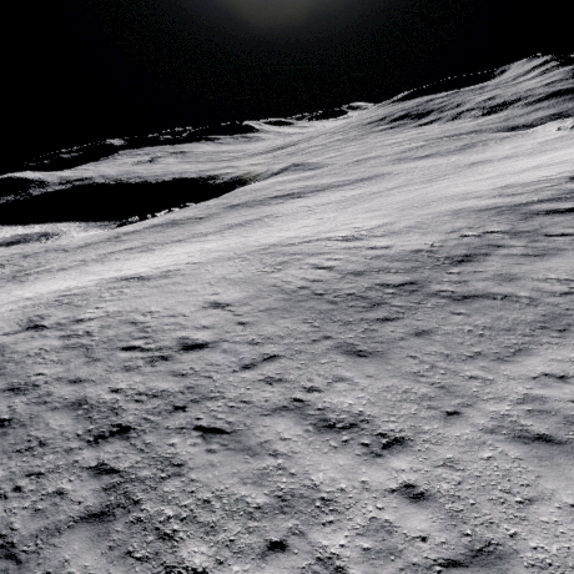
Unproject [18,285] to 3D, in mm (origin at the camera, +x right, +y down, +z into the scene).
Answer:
(-23831, -196, 33071)

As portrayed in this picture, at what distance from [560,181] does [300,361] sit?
68.6 feet

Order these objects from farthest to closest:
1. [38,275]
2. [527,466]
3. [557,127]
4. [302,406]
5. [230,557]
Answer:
[557,127]
[38,275]
[302,406]
[527,466]
[230,557]

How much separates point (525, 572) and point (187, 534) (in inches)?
182

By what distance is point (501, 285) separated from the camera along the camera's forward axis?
42.5ft

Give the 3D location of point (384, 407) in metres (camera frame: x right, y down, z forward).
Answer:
(1.94, 2.40, 8.72)

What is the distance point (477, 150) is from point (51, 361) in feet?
215

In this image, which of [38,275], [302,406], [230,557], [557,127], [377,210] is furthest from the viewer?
[557,127]

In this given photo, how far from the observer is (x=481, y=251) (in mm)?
15814

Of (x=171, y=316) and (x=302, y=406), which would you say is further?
(x=171, y=316)

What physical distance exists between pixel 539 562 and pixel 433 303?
7.56 metres

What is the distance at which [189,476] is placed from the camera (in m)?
7.68

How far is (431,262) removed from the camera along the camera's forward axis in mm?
15593

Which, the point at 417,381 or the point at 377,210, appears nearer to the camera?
the point at 417,381

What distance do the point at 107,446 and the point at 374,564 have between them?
5764 mm

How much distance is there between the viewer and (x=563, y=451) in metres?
7.18

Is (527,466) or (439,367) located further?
(439,367)

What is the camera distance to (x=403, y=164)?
64.9m

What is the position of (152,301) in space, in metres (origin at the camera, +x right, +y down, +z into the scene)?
(-5.82, 0.57, 16.76)

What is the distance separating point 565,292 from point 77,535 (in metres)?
12.9

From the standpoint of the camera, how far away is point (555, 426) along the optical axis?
7.67 metres

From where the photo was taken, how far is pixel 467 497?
21.8 ft

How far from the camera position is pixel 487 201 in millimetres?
22690
